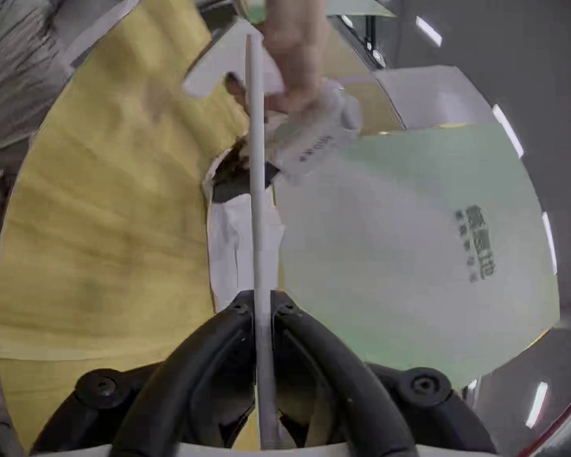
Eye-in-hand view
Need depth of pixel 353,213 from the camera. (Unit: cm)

84.9 centimeters.

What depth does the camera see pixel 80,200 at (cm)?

11.5 centimeters.

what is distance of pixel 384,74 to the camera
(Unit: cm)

103.7 centimeters.

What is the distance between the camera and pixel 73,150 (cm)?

10.8 centimeters.

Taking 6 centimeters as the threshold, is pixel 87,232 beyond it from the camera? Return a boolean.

True

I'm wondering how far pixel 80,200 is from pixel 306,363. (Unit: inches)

6.8 inches.

